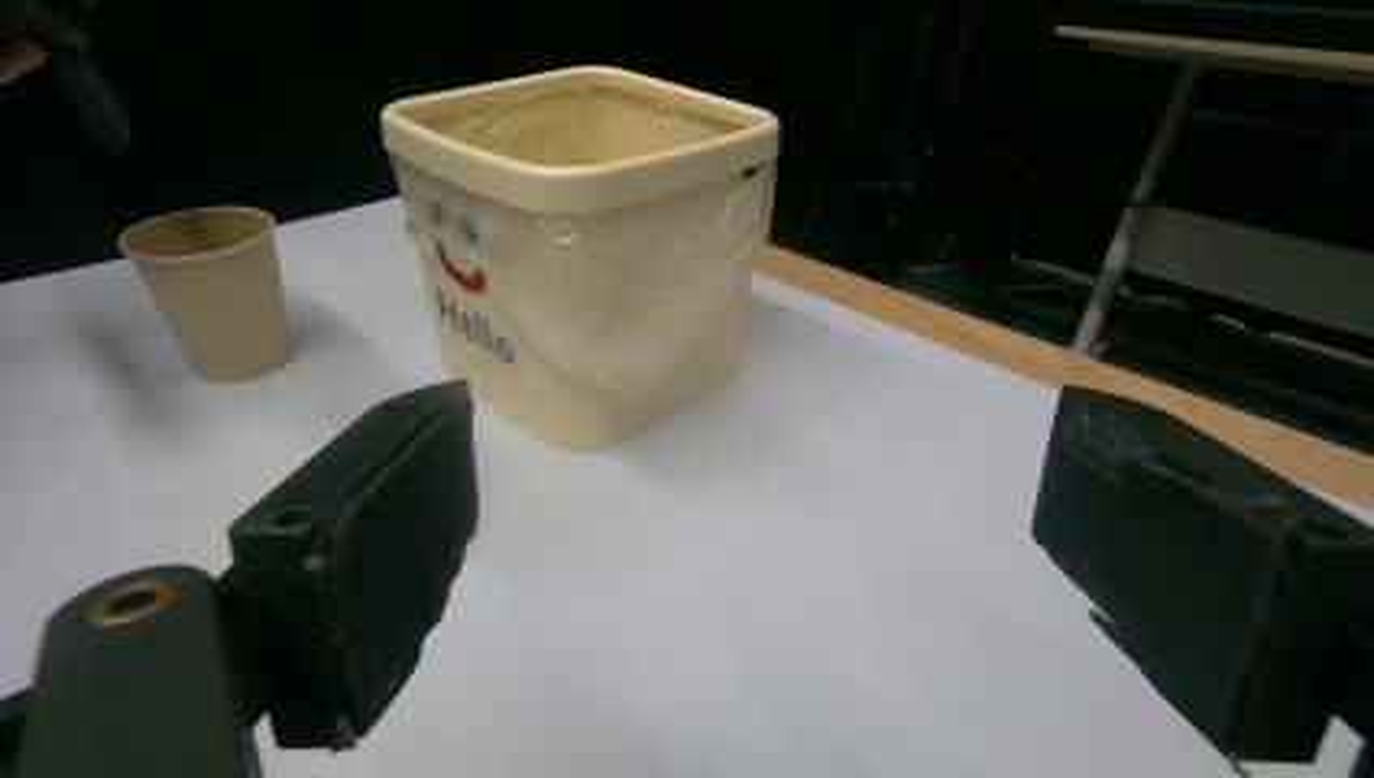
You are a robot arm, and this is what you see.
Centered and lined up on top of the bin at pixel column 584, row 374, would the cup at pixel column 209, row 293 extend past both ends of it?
no
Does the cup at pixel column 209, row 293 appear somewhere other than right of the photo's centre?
yes
